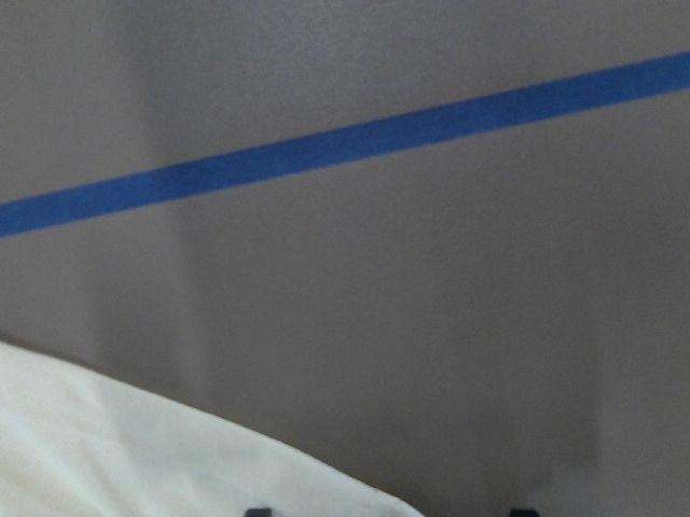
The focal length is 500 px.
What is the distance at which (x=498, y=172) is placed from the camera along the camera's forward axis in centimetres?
14.4

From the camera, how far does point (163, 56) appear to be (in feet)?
0.48

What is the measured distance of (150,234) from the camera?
0.494 feet

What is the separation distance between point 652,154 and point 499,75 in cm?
4.9

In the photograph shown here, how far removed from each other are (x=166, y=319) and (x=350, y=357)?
0.188 ft

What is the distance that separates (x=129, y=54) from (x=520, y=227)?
12.6 cm

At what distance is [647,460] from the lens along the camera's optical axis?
0.483 ft

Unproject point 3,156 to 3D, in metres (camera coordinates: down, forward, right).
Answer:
(-0.031, 0.151, -0.105)

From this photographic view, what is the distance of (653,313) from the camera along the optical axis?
5.69 inches

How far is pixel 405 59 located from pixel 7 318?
0.14 m

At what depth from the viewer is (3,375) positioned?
0.15 meters

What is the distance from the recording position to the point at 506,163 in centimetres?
14.4

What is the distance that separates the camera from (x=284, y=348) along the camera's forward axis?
0.495 feet

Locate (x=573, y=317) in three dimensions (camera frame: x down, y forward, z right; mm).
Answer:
(18, 146, 66)

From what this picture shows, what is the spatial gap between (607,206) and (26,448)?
189 mm

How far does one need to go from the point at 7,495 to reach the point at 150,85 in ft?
0.44

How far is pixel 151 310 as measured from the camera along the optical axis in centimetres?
15.2

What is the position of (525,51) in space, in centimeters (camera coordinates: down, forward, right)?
(-5.9, 14.2, 5.1)
